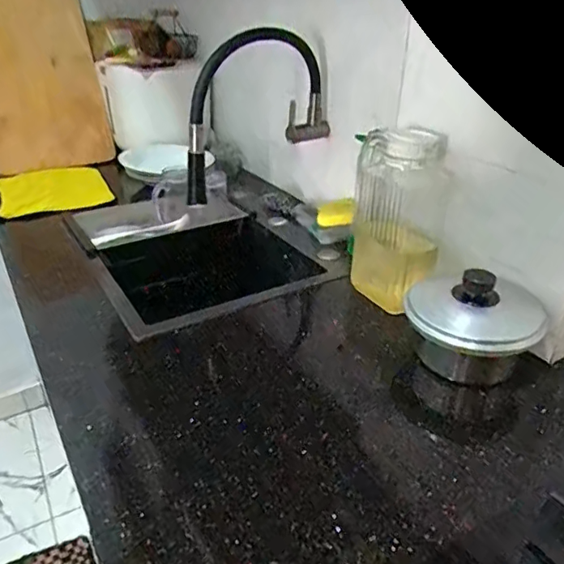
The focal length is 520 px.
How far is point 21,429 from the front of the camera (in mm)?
1722

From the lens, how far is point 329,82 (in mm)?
982

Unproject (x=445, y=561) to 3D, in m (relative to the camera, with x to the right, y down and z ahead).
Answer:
(0.145, 0.249, 0.466)

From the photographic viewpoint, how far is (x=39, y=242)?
3.674 ft

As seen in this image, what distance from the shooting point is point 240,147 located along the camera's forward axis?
4.389 feet

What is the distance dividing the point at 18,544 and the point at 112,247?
95.6 centimetres

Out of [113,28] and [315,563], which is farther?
[113,28]

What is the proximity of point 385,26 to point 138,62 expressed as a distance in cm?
65.0

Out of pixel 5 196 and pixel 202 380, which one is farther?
pixel 5 196

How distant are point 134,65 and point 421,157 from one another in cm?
85.9

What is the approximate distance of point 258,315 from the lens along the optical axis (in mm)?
783

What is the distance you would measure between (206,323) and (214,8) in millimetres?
924

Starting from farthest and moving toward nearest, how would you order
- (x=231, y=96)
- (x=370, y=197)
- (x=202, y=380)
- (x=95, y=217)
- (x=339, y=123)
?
(x=231, y=96), (x=95, y=217), (x=339, y=123), (x=370, y=197), (x=202, y=380)

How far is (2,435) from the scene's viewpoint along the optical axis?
171.6 centimetres

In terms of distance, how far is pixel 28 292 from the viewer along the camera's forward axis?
115.1cm

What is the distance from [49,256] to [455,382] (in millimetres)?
883

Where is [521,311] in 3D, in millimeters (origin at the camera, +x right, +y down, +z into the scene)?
(293, 36, 640)

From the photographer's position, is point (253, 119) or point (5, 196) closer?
point (5, 196)

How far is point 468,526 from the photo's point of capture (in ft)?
1.604

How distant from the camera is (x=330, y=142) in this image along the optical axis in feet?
3.407

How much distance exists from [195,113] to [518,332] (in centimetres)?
55.0

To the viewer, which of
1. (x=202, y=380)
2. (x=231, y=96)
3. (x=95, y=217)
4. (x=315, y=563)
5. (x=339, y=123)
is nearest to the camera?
(x=315, y=563)

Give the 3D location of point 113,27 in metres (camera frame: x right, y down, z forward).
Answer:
(-0.414, -0.625, 1.287)
